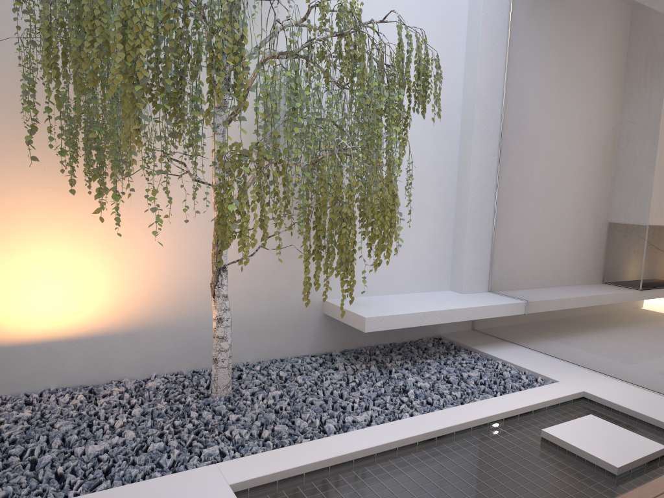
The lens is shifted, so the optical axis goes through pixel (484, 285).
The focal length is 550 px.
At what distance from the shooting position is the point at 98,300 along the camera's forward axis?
10.5ft

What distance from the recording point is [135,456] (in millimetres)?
2435

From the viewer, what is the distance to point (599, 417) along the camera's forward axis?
310 centimetres

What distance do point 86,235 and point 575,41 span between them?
3.39m

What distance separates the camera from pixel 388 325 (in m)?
3.70

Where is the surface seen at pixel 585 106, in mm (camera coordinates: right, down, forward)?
(697, -1301, 3944)

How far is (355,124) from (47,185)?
1.76m

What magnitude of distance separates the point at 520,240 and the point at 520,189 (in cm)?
42

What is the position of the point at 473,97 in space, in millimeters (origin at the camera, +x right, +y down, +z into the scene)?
(-126, -1543, 4469)

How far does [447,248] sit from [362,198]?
1996 millimetres

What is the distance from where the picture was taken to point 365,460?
100 inches

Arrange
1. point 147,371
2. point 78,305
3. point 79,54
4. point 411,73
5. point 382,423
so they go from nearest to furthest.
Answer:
point 79,54 → point 382,423 → point 78,305 → point 147,371 → point 411,73

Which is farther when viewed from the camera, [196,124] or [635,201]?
[635,201]

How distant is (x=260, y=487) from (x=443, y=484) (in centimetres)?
76

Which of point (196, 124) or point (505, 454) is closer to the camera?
point (196, 124)

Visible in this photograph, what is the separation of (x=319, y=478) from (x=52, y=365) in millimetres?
1963

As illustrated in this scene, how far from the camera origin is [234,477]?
224cm

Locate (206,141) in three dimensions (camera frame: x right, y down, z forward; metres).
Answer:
(-1.77, -0.91, 3.43)

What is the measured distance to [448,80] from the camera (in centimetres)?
447

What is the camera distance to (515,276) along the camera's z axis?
4.59m

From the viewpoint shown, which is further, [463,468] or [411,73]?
[411,73]

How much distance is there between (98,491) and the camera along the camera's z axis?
2.08m

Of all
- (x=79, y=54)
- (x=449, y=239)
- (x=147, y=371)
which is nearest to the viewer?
(x=79, y=54)
